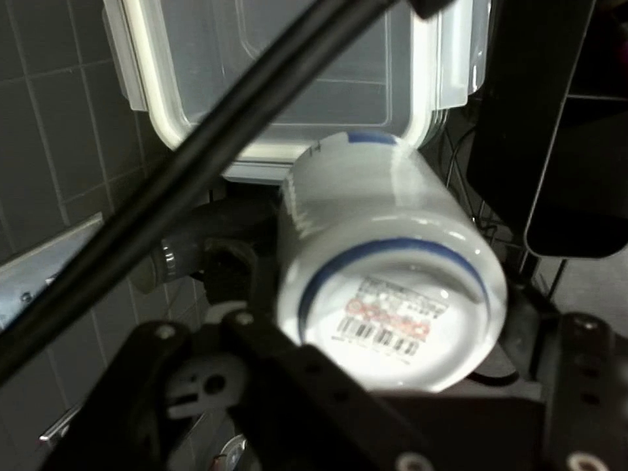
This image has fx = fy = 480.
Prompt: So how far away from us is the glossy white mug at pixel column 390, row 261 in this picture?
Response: 134 mm

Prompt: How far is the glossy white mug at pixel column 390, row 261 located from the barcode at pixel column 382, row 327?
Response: 23 mm

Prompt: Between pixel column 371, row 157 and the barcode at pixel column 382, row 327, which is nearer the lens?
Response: The barcode at pixel column 382, row 327

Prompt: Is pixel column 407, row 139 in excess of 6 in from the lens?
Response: Yes

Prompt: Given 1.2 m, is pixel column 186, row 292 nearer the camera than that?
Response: Yes

